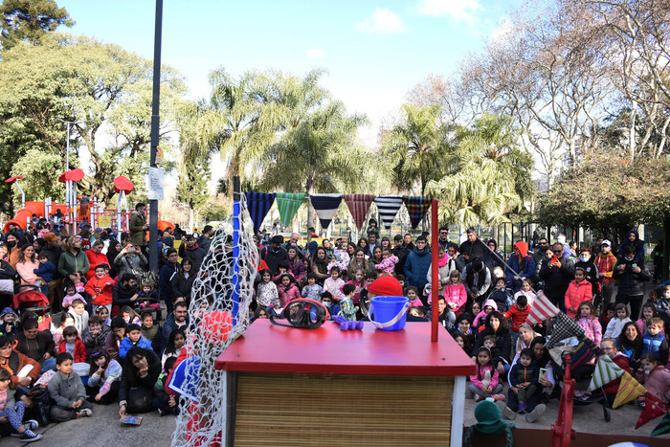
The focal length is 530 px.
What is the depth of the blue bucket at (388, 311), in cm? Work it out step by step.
Edges: (368, 312), (406, 312)
True span ≈ 24.6 cm
Span in pixels = 406 − 368 = 38 px
Distance = focal length × true span ÷ span in pixels = 530 × 24.6 ÷ 38 = 343.1 cm
